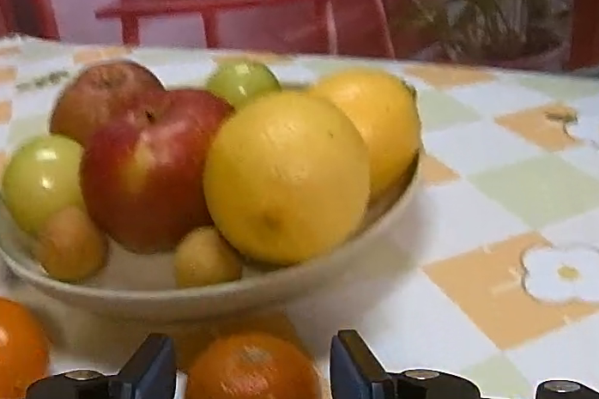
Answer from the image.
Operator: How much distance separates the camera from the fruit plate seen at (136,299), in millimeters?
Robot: Roughly 202 mm from the viewpoint.
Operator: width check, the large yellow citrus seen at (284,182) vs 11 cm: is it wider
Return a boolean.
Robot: False
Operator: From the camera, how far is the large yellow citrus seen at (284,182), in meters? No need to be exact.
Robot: Looks like 0.19 m.
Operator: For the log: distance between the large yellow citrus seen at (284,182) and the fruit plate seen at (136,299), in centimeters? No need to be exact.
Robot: About 6 cm.
